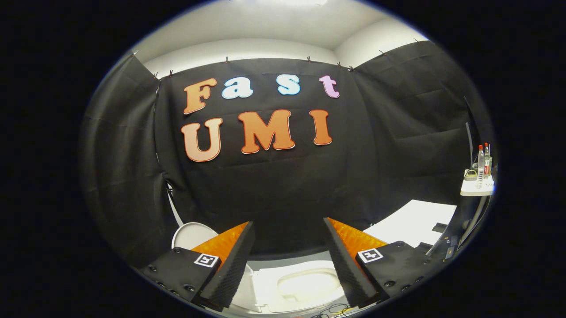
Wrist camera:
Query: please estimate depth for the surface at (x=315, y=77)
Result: 1091 mm
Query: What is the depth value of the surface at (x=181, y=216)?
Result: 928 mm
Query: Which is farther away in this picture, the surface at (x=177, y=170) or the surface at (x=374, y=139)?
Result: the surface at (x=374, y=139)
